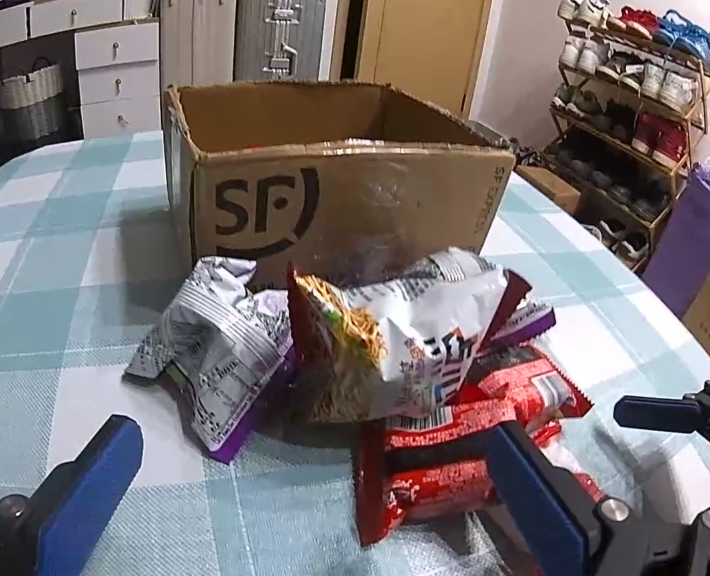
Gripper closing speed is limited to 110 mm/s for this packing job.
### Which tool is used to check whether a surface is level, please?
A spirit level

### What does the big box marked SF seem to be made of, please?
It seems to be made of brown cardboard.

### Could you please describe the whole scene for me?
Several shiny snack packets in white, red, silver and purple lie in a pile on a table covered with a checked cloth, in front of an open box. Dark blue gripper fingers reach in from the edges of the view. Behind the table are white drawers, a door and a rack full of shoes.

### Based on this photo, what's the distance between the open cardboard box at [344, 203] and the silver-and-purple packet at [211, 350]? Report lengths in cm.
about 14.3 cm

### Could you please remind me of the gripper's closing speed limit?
110 mm/s

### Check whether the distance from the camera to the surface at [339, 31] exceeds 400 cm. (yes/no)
no

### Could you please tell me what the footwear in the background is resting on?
The shoes are resting on the shelves of a tiered rack.

